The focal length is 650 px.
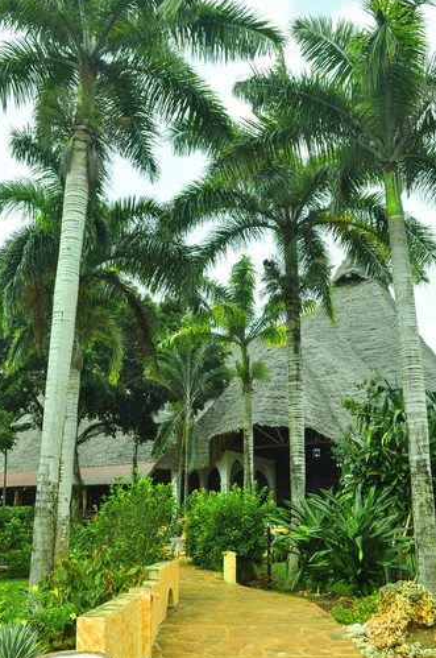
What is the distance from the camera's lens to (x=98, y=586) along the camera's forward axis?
6.17 m

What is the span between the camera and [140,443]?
2874 cm

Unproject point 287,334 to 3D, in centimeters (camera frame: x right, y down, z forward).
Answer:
(146, 11, 1361)

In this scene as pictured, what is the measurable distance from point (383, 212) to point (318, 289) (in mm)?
2503

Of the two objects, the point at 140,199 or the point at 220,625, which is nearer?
the point at 220,625

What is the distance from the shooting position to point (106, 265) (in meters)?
14.6

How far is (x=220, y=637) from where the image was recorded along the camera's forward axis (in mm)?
7961

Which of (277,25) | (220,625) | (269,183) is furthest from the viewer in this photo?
(269,183)

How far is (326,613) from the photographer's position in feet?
30.5

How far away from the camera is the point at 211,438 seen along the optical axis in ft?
77.8

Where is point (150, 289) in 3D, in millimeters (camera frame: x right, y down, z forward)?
(-1443, -850, 13935)

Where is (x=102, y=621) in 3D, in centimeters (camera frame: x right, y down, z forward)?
(-86, 216, 483)

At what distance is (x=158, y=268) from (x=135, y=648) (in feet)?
28.6

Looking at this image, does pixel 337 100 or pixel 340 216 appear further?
pixel 340 216

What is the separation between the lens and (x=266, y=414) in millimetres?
22046

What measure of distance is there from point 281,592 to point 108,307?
318 inches

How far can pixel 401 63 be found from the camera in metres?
9.67

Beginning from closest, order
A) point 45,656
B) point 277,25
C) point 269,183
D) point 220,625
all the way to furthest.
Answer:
point 45,656, point 220,625, point 277,25, point 269,183

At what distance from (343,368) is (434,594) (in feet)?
59.5

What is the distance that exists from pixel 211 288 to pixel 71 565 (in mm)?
13653

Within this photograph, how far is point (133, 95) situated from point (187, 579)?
9316mm

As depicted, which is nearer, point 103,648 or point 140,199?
point 103,648

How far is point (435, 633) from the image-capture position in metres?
7.45
